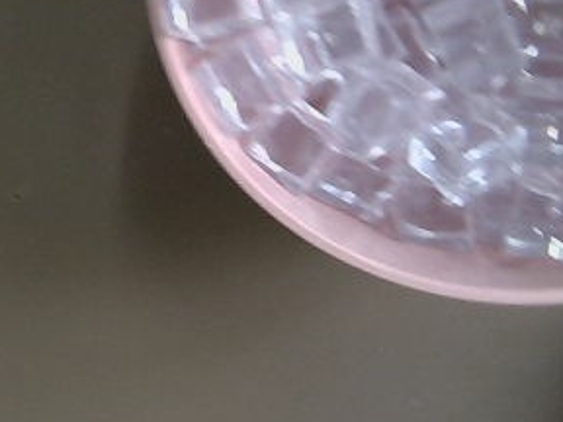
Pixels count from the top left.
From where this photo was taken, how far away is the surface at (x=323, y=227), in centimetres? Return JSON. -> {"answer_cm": 26.2}
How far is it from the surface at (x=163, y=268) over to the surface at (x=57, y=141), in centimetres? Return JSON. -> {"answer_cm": 6.5}
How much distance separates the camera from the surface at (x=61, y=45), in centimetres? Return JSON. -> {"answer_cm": 34.6}
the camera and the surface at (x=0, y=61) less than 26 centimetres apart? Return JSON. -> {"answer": false}
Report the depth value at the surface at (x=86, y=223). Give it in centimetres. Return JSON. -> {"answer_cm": 34.7}
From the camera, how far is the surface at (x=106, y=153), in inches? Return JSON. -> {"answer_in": 13.6}
